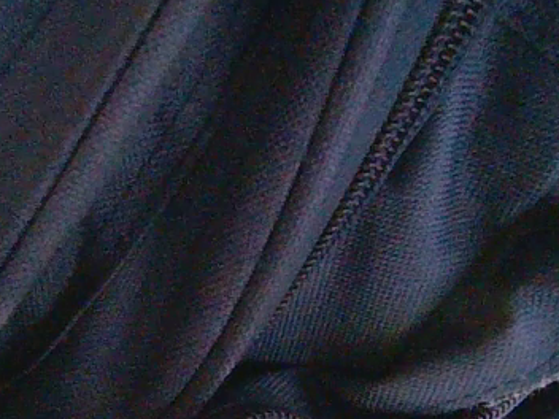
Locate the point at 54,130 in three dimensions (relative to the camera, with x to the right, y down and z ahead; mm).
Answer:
(-32, -11, 88)

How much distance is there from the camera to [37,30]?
0.300 feet

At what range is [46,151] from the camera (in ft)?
0.29

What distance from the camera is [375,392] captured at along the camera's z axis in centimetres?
11.2

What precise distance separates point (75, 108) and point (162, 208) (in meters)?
0.03

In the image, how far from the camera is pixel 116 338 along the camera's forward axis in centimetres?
10.6

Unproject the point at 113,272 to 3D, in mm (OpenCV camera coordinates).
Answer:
(-28, 11, 106)

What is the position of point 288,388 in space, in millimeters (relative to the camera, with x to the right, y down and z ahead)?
(2, 33, 113)

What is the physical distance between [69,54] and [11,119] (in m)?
0.01

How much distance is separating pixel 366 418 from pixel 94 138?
67 millimetres

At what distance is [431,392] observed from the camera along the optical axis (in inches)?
4.37

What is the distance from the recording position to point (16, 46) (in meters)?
0.09

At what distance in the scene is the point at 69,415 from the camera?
4.13 inches

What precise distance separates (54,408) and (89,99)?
55 mm

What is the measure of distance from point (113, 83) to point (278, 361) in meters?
0.06

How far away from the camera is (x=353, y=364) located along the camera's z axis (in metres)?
0.12

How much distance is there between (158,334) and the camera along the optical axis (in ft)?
0.34
